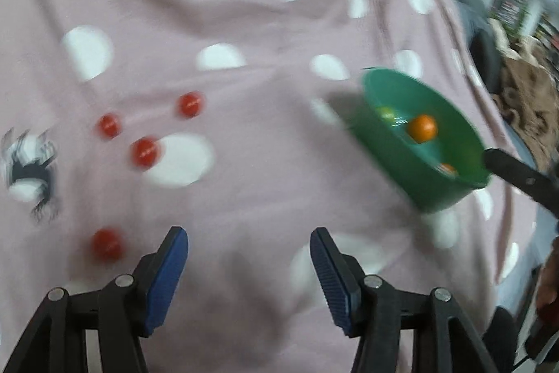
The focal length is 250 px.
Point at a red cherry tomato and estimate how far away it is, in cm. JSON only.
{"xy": [145, 151], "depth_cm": 22.4}
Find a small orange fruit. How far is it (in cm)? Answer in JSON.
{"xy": [422, 129], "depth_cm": 29.1}
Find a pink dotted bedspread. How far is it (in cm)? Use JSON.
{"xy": [123, 7], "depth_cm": 25.0}
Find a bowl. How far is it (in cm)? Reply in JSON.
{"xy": [410, 164], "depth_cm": 19.1}
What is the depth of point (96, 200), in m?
0.202
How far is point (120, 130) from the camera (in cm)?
26.1
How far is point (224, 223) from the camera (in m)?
0.208
